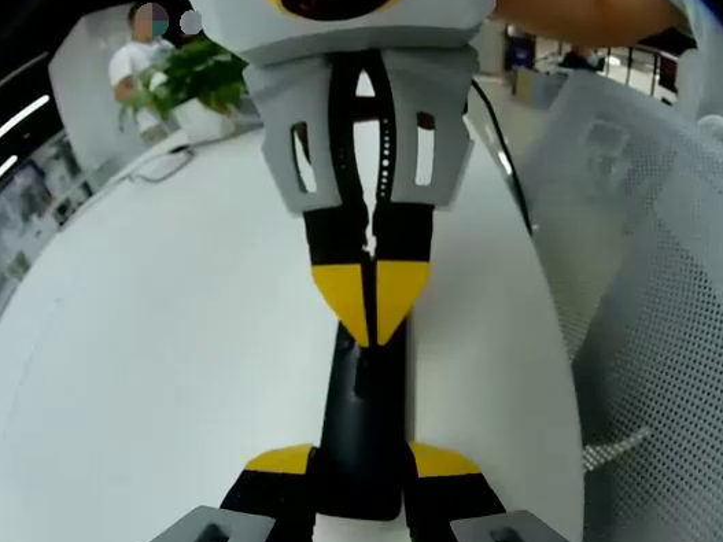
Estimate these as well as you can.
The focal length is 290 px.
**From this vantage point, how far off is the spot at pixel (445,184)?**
Approx. 0.105 meters

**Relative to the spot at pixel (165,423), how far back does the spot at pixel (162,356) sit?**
Approx. 0.037 meters

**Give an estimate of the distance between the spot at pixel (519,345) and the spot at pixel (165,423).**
Approx. 0.222 meters

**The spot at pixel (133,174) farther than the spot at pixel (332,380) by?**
Approx. 0.487 meters

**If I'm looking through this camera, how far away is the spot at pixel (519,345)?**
Approx. 0.147 meters

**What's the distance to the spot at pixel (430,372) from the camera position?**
Approx. 0.144 meters

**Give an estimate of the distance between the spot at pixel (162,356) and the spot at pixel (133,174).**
Approx. 0.778 meters

